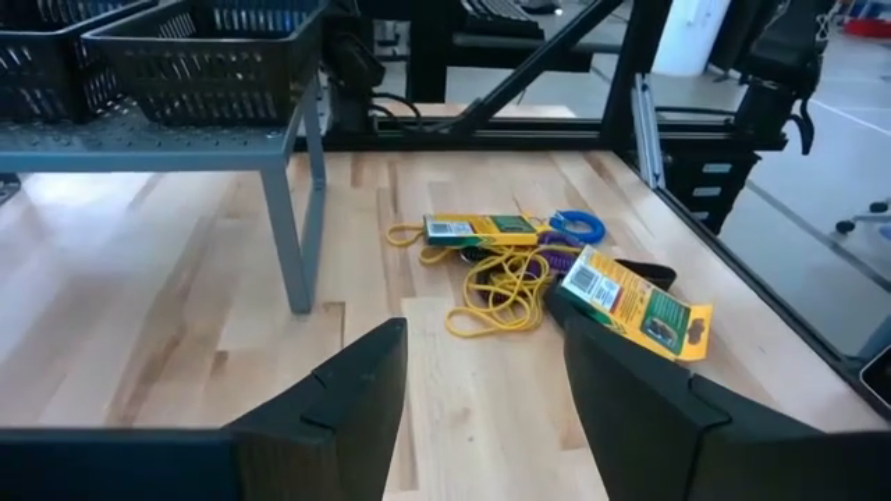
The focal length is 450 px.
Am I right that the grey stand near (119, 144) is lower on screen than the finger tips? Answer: no
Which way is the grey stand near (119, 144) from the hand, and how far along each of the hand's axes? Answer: left: 201 mm, then up: 28 mm, then forward: 166 mm
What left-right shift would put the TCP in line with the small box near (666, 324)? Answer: right: 152 mm
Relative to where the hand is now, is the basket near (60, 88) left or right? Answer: left
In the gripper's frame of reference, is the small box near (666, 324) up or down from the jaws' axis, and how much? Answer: down: 110 mm
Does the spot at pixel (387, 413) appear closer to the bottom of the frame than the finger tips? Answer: yes
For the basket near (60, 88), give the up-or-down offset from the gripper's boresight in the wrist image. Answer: up: 58 mm
